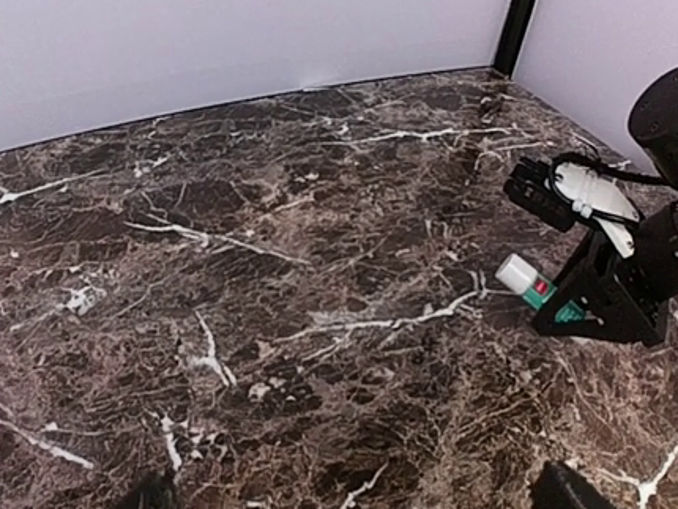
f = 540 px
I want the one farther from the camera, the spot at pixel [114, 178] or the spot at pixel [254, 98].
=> spot at pixel [254, 98]
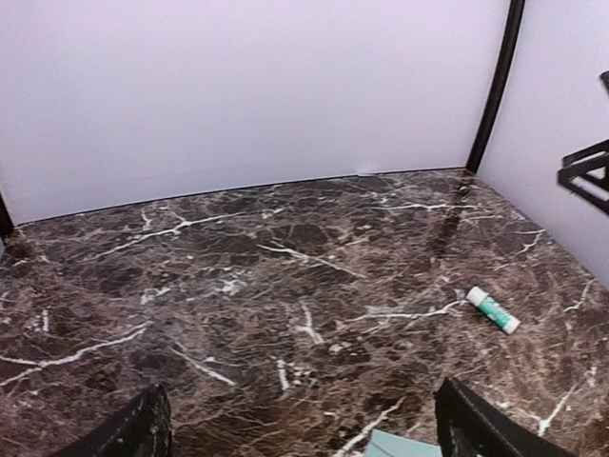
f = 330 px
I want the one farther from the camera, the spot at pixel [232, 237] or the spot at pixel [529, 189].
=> spot at pixel [529, 189]
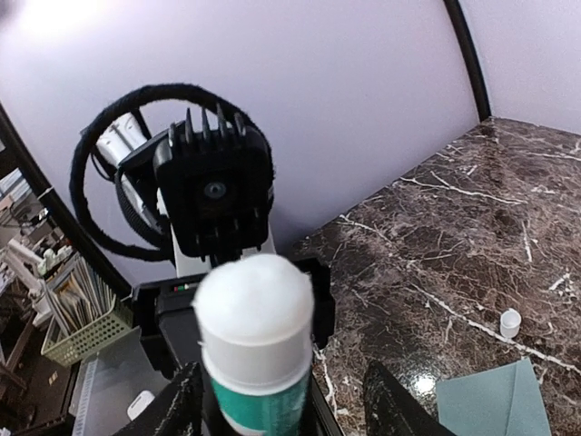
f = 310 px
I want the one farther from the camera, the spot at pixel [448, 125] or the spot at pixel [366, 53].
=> spot at pixel [448, 125]
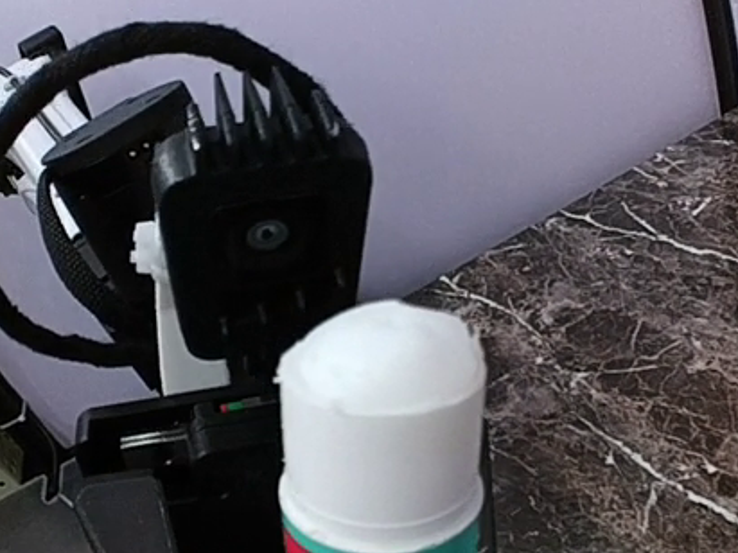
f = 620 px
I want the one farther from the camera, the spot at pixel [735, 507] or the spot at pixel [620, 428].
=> spot at pixel [620, 428]
